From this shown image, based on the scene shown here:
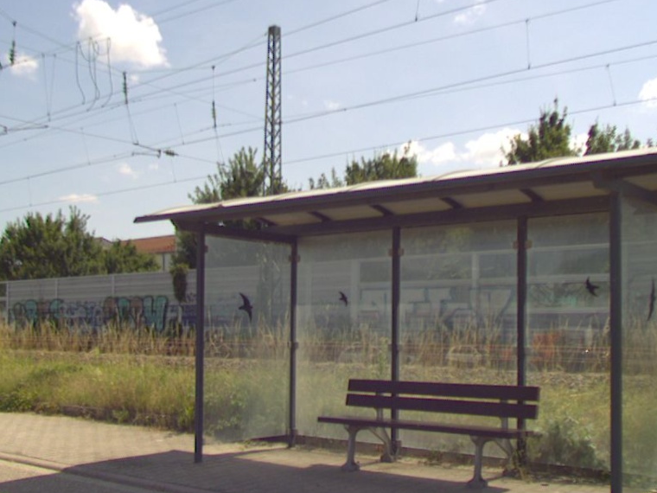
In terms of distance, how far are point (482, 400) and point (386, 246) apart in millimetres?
1917

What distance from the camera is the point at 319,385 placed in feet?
33.1

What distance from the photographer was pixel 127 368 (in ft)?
39.3

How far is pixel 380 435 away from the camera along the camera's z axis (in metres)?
8.72

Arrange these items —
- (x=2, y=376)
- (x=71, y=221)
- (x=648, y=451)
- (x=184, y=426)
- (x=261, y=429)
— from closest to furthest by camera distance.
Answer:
(x=648, y=451)
(x=261, y=429)
(x=184, y=426)
(x=2, y=376)
(x=71, y=221)

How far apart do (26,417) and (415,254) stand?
7.00 m

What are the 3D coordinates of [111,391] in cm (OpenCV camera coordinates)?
(-302, 196, 1177)

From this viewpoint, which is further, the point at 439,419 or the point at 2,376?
the point at 2,376

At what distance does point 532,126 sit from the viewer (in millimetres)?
32125

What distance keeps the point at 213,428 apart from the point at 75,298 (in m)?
35.3

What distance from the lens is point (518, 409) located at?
24.0 feet

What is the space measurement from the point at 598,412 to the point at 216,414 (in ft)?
15.3

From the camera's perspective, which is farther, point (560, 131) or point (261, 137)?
point (261, 137)

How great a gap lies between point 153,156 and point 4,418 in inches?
702

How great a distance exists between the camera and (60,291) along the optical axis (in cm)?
4465

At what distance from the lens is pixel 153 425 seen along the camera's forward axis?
11.0 m

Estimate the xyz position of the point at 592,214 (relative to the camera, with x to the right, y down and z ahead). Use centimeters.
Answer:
(220, -25, 741)

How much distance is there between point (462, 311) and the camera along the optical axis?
29.3 metres

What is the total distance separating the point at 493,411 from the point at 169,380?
5.61m

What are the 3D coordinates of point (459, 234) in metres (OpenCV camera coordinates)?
(1.22, -0.10, 8.26)

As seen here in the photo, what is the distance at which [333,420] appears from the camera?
9293 mm

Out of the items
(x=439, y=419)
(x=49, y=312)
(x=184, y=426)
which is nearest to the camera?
(x=439, y=419)

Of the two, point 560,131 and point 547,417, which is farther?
point 560,131
